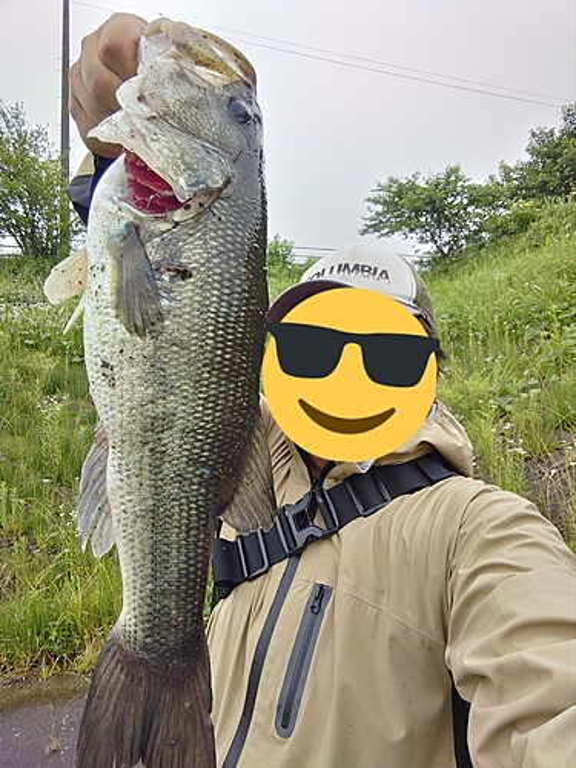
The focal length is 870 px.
Input: Distance of the strap buckle at <298, 526> from the lens?
Output: 0.871 metres
Input: What's the camera depth reading for the black chest strap at <332, 513>?
Output: 0.861 metres
Input: What's the distance to the white cap from the camera position?
Output: 0.972 metres
Input: Checking: how far is the surface at <158, 584> from my camera right now?
Output: 0.789 metres
Input: how far the surface at <158, 584> from the strap buckle at <298, 526>
Output: 0.157 metres
Input: Estimate the camera's range to the surface at <332, 579>.
Output: 0.824 metres
Input: Let me know the depth of the surface at <182, 109>.
Output: 0.816 metres
